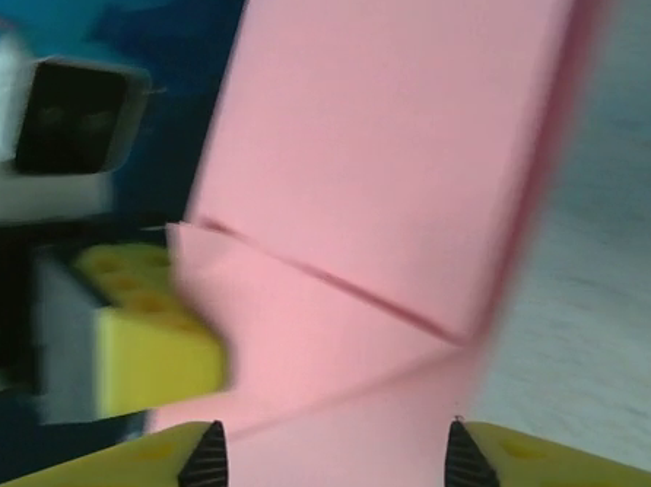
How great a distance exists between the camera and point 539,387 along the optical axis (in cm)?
36.3

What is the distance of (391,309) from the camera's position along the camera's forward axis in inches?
5.60

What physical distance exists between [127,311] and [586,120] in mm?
380

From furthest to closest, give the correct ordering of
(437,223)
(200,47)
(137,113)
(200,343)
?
(200,47) > (137,113) > (200,343) > (437,223)

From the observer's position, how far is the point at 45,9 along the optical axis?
2.146 ft

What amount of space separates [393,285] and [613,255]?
27.9 centimetres

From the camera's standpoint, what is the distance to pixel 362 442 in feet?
0.491

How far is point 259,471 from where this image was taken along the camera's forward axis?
173mm

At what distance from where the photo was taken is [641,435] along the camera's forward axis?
1.002 feet

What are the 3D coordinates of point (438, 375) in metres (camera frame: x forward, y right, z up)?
(0.137, 0.027, -0.032)

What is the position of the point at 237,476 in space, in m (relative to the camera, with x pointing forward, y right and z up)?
(0.178, -0.027, -0.072)

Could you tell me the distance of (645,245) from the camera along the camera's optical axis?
34.9cm

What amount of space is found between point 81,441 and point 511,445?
0.832 metres

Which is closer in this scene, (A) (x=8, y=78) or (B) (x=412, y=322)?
(B) (x=412, y=322)

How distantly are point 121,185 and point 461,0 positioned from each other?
0.678 meters

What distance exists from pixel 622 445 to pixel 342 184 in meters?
0.259

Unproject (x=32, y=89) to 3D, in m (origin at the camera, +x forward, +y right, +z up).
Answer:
(0.178, -0.092, 0.048)

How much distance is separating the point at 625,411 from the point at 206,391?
0.835 feet

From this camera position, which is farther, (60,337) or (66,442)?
(66,442)

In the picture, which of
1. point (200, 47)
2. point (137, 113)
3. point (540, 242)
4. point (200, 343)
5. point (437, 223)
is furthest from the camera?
point (200, 47)

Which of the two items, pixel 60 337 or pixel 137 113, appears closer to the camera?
pixel 60 337

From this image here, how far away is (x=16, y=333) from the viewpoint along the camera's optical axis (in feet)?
0.654

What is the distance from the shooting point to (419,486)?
0.140 meters
